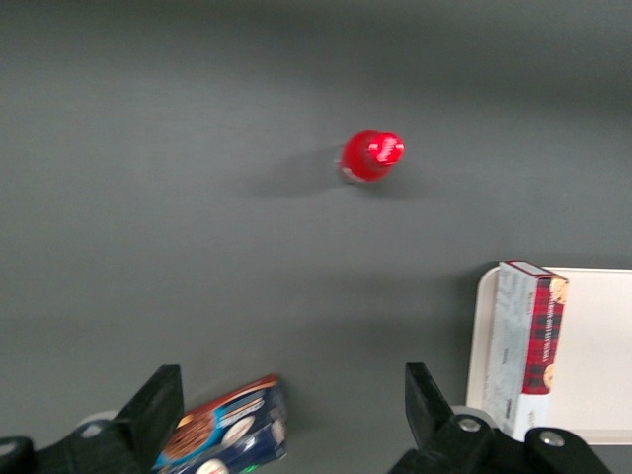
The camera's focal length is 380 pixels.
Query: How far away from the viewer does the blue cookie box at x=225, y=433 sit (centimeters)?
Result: About 43.9 centimeters
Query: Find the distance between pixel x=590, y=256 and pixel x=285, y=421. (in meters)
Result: About 0.477 meters
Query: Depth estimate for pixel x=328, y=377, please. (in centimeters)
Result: About 51.8 centimeters
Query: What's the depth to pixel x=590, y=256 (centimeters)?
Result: About 53.0 centimeters
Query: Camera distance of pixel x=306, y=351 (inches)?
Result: About 20.1 inches
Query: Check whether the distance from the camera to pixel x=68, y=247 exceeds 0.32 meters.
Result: Yes
